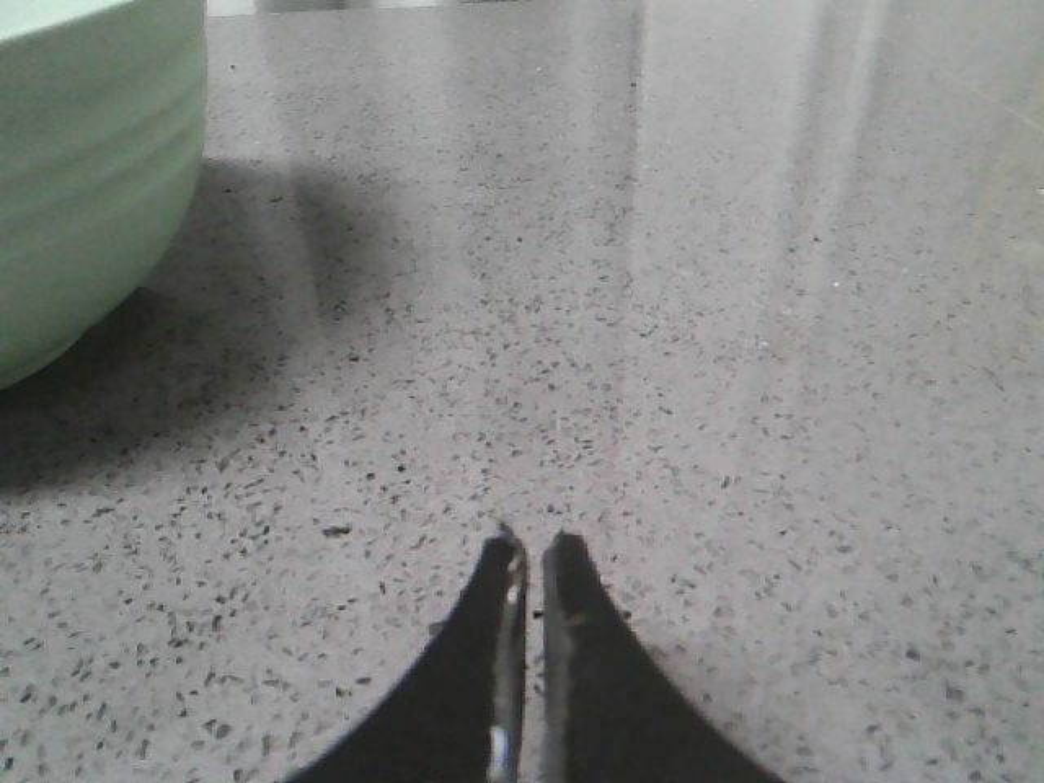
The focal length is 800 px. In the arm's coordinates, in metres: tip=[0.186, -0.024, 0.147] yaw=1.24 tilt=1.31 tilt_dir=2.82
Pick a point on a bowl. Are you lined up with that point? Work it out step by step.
Bowl: pixel (84, 165)
Spot straight below the gripper: (545, 732)
Error right in the picture ~ -0.090 m
Error up in the picture ~ 0.089 m
Picture right, in the arm's axes = (cos(yaw), sin(yaw)) = (cos(1.24), sin(1.24)) = (0.325, 0.946)
Picture up, in the arm's axes = (-sin(yaw), cos(yaw)) = (-0.946, 0.325)
Move = error right * picture right + error up * picture up = -0.090 * (0.325, 0.946) + 0.089 * (-0.946, 0.325) = (-0.113, -0.056) m
Goal = tip + move = (0.186, -0.024) + (-0.113, -0.056) = (0.073, -0.080) m
Distance to move = sqrt((-0.113)**2 + (-0.056)**2) = 0.126 m
Lined up (within 0.02 m)? 0.126 >= 0.02, so no
